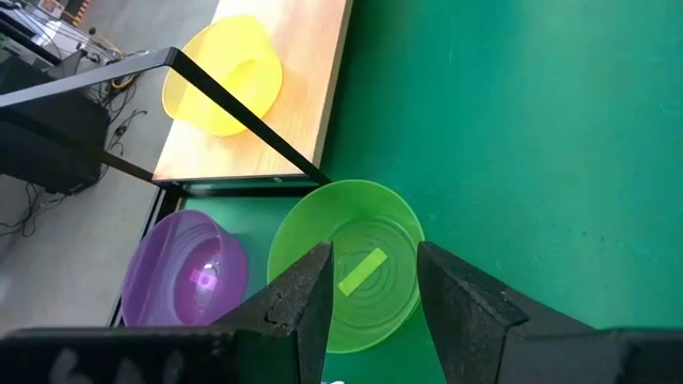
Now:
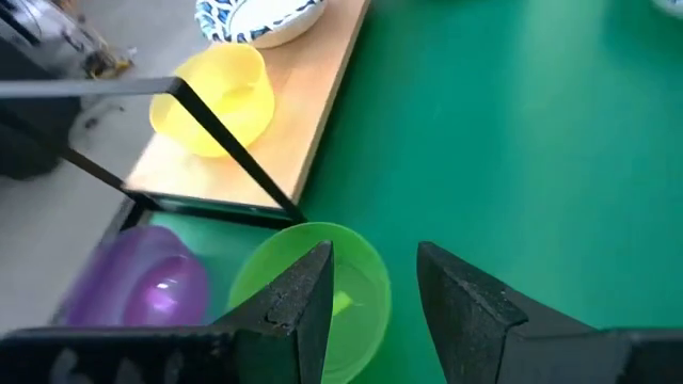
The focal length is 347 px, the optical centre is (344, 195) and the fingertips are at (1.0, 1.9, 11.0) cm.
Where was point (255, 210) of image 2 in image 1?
[279, 180]
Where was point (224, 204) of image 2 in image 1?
[249, 178]
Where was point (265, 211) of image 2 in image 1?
[288, 179]
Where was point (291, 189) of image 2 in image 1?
[311, 152]
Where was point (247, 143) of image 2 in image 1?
[260, 114]
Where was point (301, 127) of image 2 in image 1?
[312, 89]
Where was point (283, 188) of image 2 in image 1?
[302, 152]
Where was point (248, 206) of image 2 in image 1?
[271, 177]
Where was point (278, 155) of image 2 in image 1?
[292, 121]
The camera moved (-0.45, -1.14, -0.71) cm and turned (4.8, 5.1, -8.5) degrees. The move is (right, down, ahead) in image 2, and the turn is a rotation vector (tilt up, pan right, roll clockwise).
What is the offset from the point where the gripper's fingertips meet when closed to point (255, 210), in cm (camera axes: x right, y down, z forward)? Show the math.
In image 1: (279, 180)
Lens distortion: small
With the camera's turn undone = (279, 180) rotated by (-4.8, -5.1, 8.5) degrees = (247, 197)
Disparity in y = 197 − 210 = -13 px
Pixels from centre = 197 − 195 = 2 px
Depth = (focal length × move down − pixels from centre × move ahead) ÷ disparity = (347 × (-1.14) − 2 × (-0.71)) ÷ (-13) = (-395.58 − (-1.42)) ÷ (-13) = -394.16 ÷ (-13) = 30.3 cm
Right of the camera = (x − centre x) × depth ÷ focal length = (255 − 344) × 30.3 ÷ 347 = -7.8 cm
Down from the camera = (y − centre y) × depth ÷ focal length = (210 − 195) × 30.3 ÷ 347 = 1.3 cm
Offset = (right, down, depth) − fingertips = (-7.8, 1.3, 30.3) − (1.0, 1.9, 11.0) = (-8.8, -0.6, 19.3) cm
Is that point where the fingertips would close? no
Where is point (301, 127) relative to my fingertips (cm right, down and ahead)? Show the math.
In image 1: (312, 89)
Lens distortion: small
With the camera's turn undone = (312, 89) rotated by (-4.8, -5.1, 8.5) degrees = (295, 113)
Disparity in y = 113 − 127 = -14 px
Pixels from centre = 113 − 195 = -82 px
Depth = (focal length × move down − pixels from centre × move ahead) ÷ disparity = (347 × (-1.14) − (-82) × (-0.71)) ÷ (-14) = (-395.58 − 58.22) ÷ (-14) = -453.8 ÷ (-14) = 32.4 cm
Right of the camera = (x − centre x) × depth ÷ focal length = (301 − 344) × 32.4 ÷ 347 = -4.0 cm
Down from the camera = (y − centre y) × depth ÷ focal length = (127 − 195) × 32.4 ÷ 347 = -6.3 cm
Offset = (right, down, depth) − fingertips = (-4.0, -6.3, 32.4) − (1.0, 1.9, 11.0) = (-5.0, -8.2, 21.4) cm
Is that point where the fingertips would close? no
